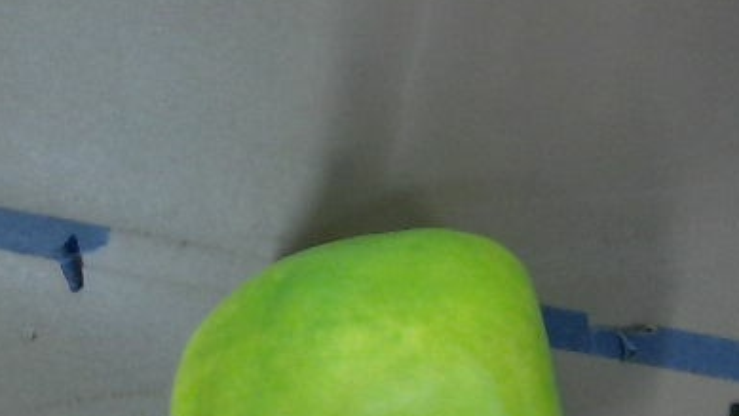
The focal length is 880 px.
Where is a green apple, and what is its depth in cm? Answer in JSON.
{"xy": [365, 399], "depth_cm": 14.6}
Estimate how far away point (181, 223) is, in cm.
19.7
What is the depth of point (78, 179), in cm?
19.6
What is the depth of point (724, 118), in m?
0.19
